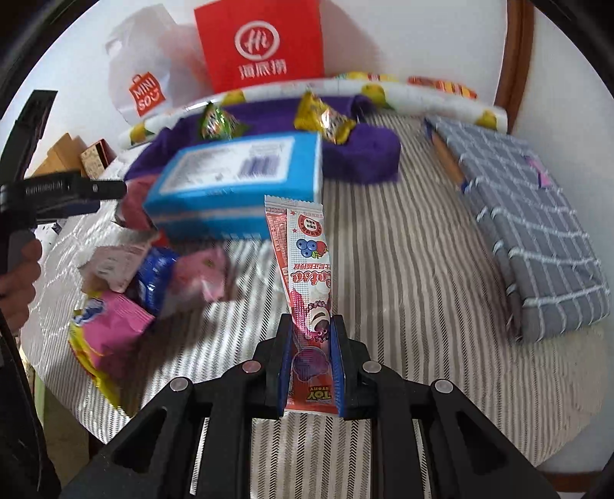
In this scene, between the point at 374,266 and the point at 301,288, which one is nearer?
the point at 301,288

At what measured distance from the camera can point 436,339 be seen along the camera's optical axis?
144mm

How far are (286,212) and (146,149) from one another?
339 mm

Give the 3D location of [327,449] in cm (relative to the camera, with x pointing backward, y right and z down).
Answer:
(-11.1, 0.9, 11.5)

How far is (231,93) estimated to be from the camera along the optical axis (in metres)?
0.335

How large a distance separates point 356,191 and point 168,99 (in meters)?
0.455

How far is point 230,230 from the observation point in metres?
0.194

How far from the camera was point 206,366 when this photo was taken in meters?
0.143

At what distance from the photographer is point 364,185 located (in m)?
0.239

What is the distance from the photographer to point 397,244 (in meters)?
0.193

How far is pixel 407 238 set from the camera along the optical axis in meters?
0.195

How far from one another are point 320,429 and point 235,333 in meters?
0.088

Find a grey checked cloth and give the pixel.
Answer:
(537, 230)

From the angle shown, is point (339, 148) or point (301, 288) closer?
point (301, 288)

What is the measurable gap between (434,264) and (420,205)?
0.236 ft

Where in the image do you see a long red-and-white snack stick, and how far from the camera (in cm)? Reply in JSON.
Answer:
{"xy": [303, 261], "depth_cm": 11.6}

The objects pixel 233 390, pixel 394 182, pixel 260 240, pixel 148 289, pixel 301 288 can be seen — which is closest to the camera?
pixel 233 390

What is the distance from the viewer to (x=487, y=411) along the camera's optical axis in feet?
0.352

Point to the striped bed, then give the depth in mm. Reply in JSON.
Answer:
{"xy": [403, 269], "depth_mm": 177}

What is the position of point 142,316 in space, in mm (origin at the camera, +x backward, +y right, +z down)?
(-119, -107, 35)
